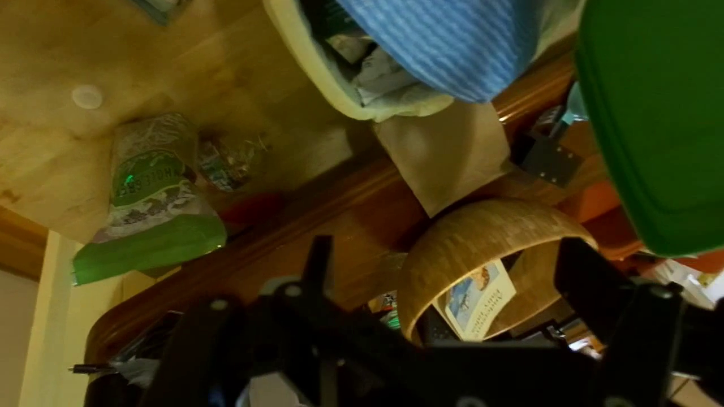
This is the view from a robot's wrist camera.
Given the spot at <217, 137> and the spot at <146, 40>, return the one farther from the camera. spot at <217, 137>
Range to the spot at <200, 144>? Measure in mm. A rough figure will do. 530
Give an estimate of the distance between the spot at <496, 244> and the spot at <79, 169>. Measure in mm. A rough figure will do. 517
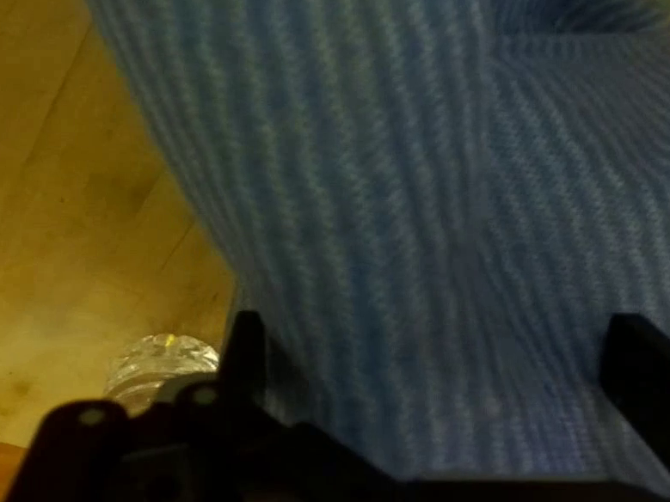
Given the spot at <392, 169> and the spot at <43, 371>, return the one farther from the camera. spot at <43, 371>
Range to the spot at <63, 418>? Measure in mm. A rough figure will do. 104
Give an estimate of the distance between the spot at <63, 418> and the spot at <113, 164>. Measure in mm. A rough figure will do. 167
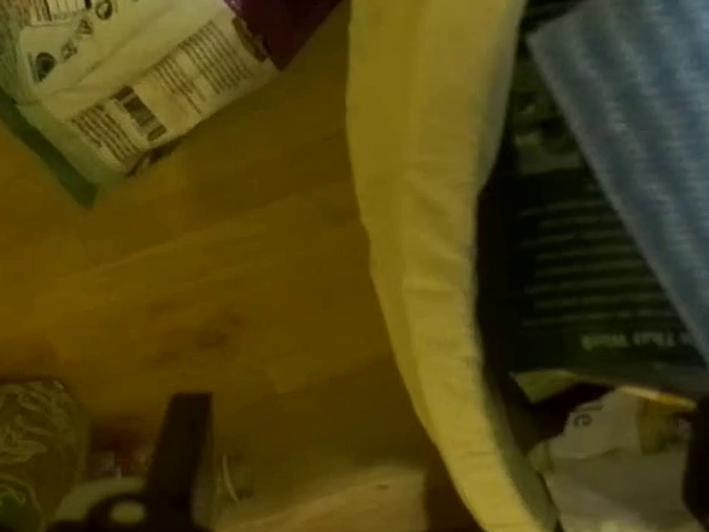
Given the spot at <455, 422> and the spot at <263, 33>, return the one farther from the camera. spot at <263, 33>
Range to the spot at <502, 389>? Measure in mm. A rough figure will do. 237
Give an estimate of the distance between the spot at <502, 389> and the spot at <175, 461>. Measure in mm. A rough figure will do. 128
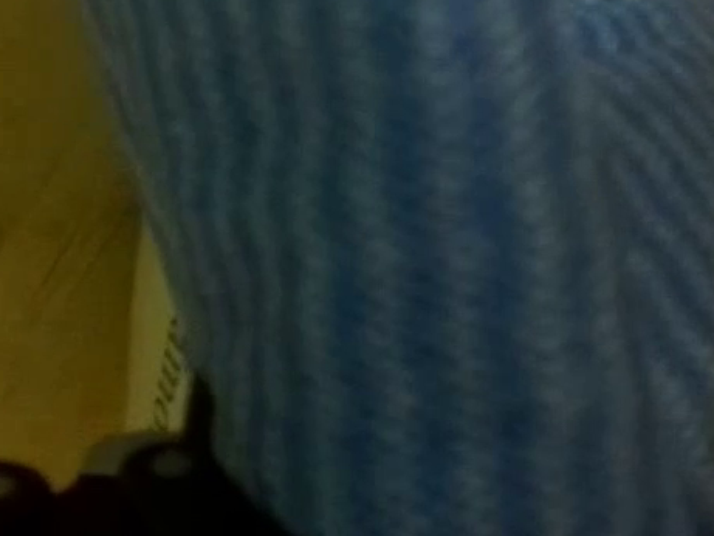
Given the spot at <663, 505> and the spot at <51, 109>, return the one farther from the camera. spot at <51, 109>
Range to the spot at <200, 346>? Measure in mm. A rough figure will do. 125
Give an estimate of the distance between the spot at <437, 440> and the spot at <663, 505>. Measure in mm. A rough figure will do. 23
